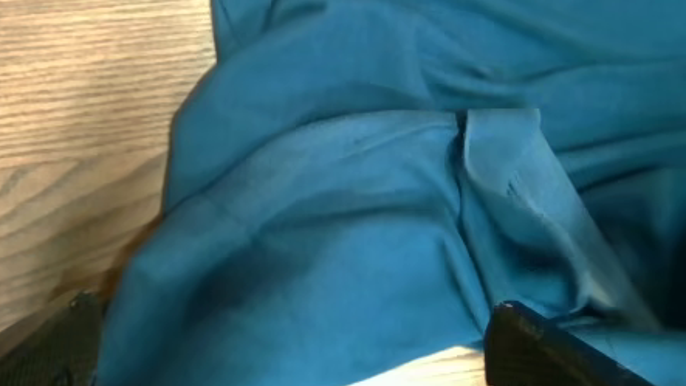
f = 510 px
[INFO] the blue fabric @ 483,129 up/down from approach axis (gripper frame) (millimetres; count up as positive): -42
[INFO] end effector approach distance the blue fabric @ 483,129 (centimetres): 17.7
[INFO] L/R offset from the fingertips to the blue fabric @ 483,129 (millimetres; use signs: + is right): 101
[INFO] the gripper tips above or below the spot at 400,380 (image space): above
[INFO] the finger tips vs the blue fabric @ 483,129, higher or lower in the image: lower
